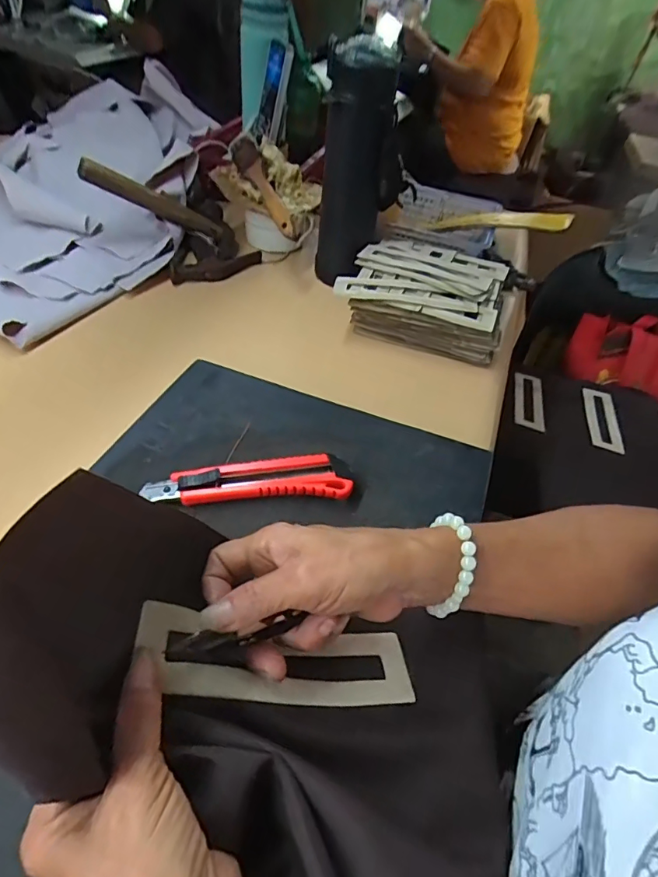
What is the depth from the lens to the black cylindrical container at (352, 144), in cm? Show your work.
Opposite edges: (366, 34), (350, 275)
Physical size across the view: about 27.8 cm
Size in pixels = sqrt((366 - 350)^2 + (275 - 34)^2) = 242 px
Focal length: about 490 px
Depth = focal length * physical size / size in pixels = 490 * 27.8 / 242 = 56.3 cm
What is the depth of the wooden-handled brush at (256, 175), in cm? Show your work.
Opposite edges: (241, 134), (291, 239)
Physical size across the view: about 14.9 cm
Size in pixels = sqrt((291 - 241)^2 + (239 - 134)^2) = 116 px
Depth = focal length * physical size / size in pixels = 490 * 14.9 / 116 = 62.9 cm
